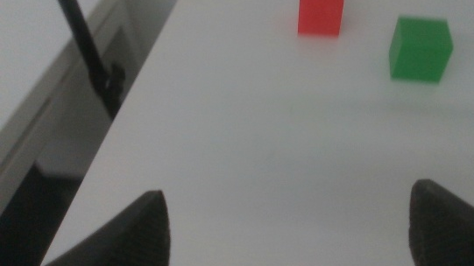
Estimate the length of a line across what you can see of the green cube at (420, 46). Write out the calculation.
Actual span ≈ 6.3 cm
Opposite edges: (418, 80), (423, 19)
Span in pixels = √((423 − 418)² + (80 − 19)²) = 61 px
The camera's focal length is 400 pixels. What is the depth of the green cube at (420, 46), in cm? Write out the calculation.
Distance = focal length × actual span ÷ span in pixels = 400 × 6.3 ÷ 61 = 41.3 cm
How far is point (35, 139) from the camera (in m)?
0.43
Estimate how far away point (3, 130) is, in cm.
37.1
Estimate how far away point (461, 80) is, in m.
0.43
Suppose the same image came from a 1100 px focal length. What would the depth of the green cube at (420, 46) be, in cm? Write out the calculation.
Distance = focal length × actual span ÷ span in pixels = 1100 × 6.3 ÷ 61 = 113.6 cm
